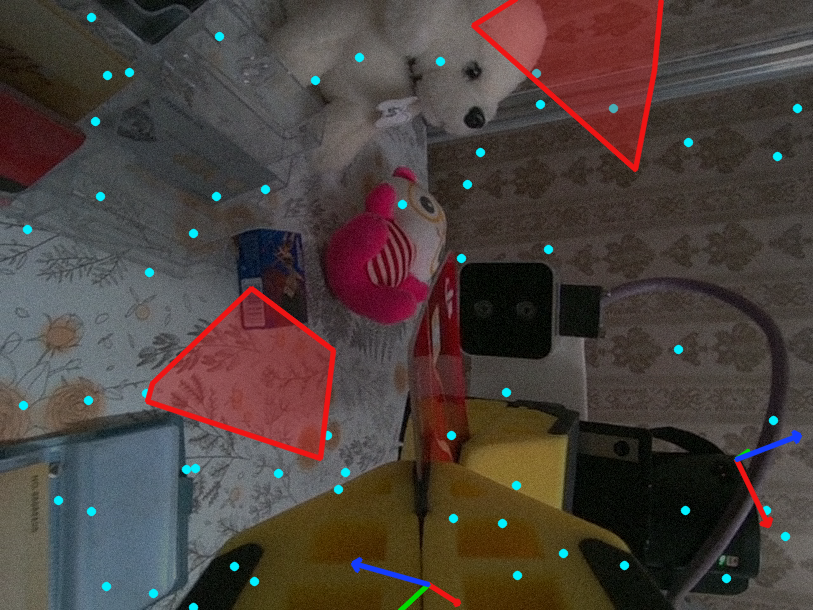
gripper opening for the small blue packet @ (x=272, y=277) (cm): 5.3
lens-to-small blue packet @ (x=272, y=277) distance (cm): 36.4
